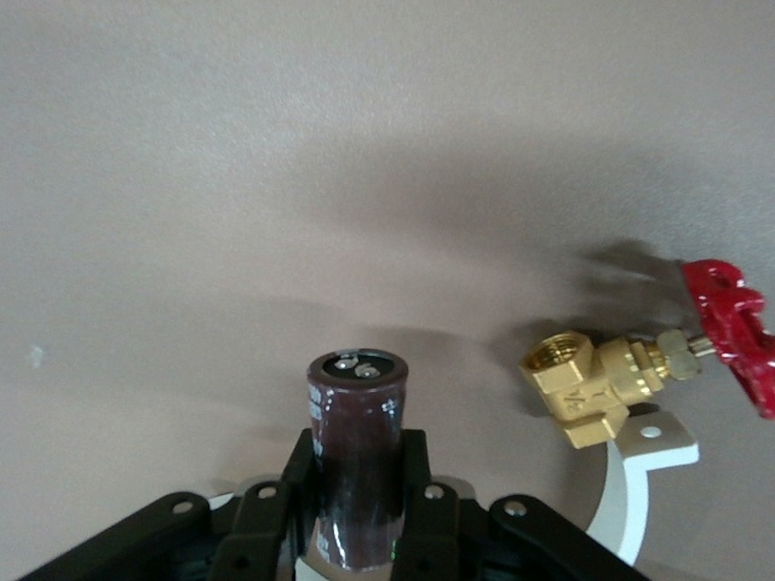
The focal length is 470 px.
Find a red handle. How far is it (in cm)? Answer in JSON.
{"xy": [730, 308], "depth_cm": 13.1}
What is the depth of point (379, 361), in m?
0.143
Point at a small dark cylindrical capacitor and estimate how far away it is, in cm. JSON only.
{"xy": [356, 384], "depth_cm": 12.9}
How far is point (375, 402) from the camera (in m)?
0.128
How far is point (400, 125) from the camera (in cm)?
16.3
